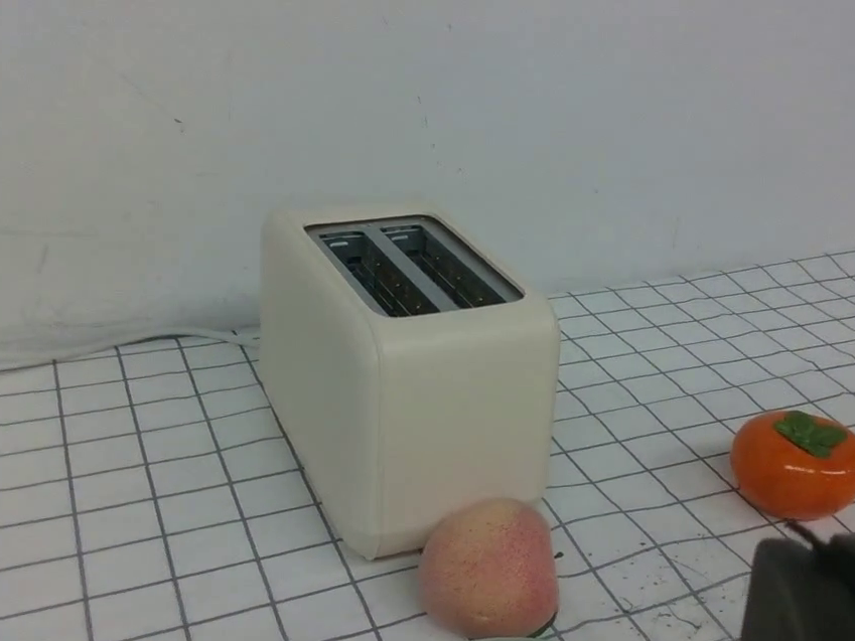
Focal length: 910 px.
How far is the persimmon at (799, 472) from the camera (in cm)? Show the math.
Physical span ≈ 7.6 cm
Edge pixels: (799, 411), (799, 519)
Span in the image = 519 - 411 = 108 px
Distance = focal length × physical span / span in the image = 910 × 7.6 / 108 = 64.0 cm
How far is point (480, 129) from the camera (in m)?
0.808
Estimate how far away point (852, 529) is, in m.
0.626
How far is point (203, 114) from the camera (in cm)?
71.7
